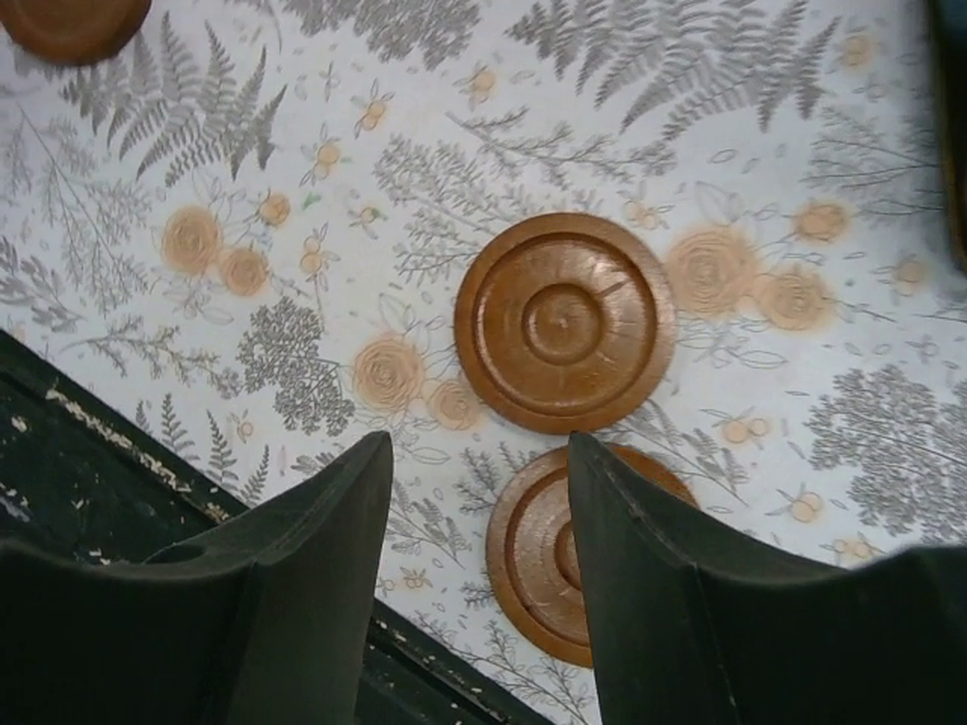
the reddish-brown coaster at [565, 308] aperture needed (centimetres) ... 11
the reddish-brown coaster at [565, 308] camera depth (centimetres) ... 30
